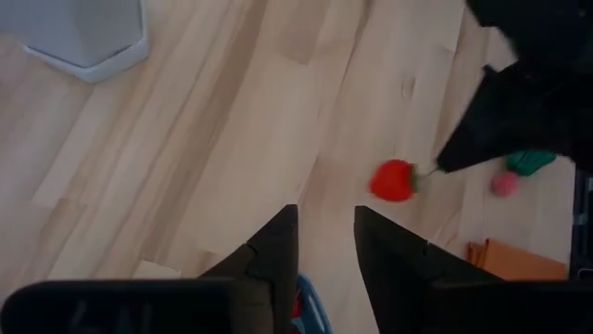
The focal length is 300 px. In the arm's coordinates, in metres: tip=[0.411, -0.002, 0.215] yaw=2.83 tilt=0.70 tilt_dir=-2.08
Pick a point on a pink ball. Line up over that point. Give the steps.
Pink ball: pixel (505, 180)
Where the gripper would land: (274, 255)
Error right in the image ≈ 0.273 m
Error up in the image ≈ 0.088 m
Image right, in the arm's axes = (cos(yaw), sin(yaw)) = (cos(2.83), sin(2.83)) = (-0.952, 0.307)
Image up, in the arm's axes = (-sin(yaw), cos(yaw)) = (-0.307, -0.952)
Move = error right * image right + error up * image up = 0.273 * (-0.952, 0.307) + 0.088 * (-0.307, -0.952) = (-0.287, 0.000) m
Target = tip + move = (0.411, -0.002) + (-0.287, 0.000) = (0.124, -0.002) m
Length of the move = sqrt((-0.287)^2 + 0.000^2) = 0.287 m
Already lined up (within 0.02 m)? 0.287 >= 0.02, so no
